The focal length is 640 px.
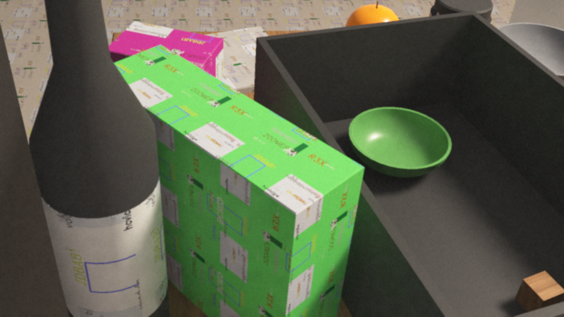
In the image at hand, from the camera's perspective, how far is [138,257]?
1.408 ft

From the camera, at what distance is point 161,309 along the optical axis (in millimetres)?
486

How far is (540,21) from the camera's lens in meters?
1.74

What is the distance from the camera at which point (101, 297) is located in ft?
1.44

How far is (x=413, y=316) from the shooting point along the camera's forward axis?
42.7 cm

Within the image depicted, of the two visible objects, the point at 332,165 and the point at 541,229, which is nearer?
the point at 332,165

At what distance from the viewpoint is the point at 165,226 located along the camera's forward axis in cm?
50.6

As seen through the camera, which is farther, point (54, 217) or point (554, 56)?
point (554, 56)

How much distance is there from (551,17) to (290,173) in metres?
1.53

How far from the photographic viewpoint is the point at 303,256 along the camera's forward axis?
1.342 ft

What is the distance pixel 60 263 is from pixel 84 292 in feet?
0.08

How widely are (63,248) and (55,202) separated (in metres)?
0.04

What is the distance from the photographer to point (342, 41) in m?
0.68

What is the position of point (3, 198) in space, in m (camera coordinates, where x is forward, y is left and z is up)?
(0.848, 0.367, -0.053)

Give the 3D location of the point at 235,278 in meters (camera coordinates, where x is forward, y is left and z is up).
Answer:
(0.462, 0.034, -0.086)

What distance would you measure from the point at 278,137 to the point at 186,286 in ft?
0.56

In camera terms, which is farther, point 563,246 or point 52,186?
point 563,246
